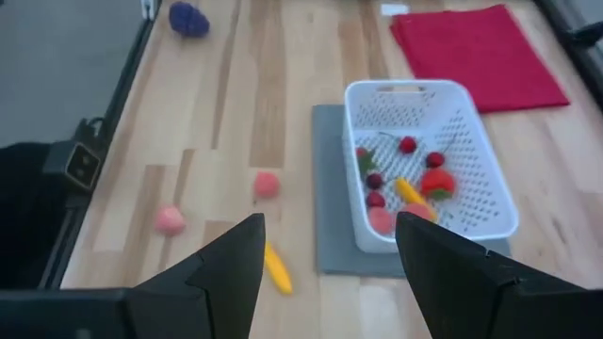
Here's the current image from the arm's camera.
What horizontal-and-vertical displacement aligns the gripper with the pink toy fruit located at (171, 224)? Roughly is fine. Spell it out. six inches to the left, then five inches down
Looking at this frame, how far are the fingertips from the small red stemmed fruit located at (434, 160)? Roughly is fine. Spell it out. thirteen inches
If we only count the gripper's forward direction, how far is the pink toy fruit located at (171, 224) from the fingertips? Roughly is fine. Spell it out. eight inches
